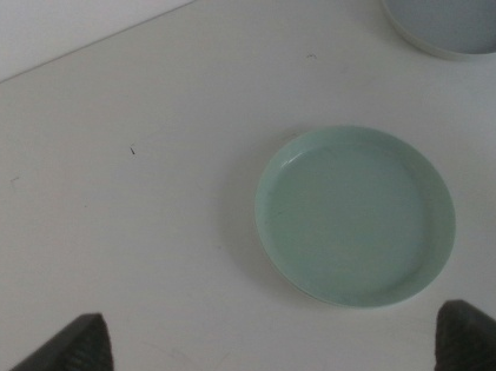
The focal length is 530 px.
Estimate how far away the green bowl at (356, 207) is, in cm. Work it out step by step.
True size ≈ 18.7 cm
Opposite edges: (256, 216), (454, 216)
Apparent size = 454 - 256 = 198 px
Distance from the camera = focal length · true size / apparent size = 530 · 18.7 / 198 = 50.1 cm
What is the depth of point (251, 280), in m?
0.485
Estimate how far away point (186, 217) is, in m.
0.513
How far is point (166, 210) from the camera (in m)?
0.515
